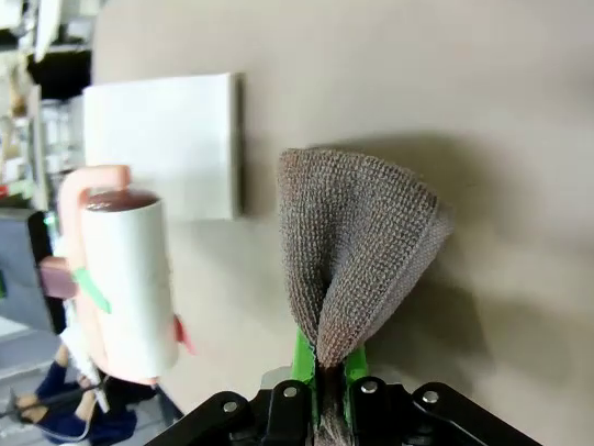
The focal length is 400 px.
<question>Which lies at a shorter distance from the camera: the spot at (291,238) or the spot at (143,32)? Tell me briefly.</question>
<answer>Looks like the spot at (291,238).</answer>
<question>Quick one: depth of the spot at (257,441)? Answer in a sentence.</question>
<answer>It's about 9.1 cm away.</answer>
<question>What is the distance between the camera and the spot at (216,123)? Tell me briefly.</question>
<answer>26.9 cm, roughly.</answer>
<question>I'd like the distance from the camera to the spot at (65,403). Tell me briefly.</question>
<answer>About 201.5 cm from the camera.</answer>
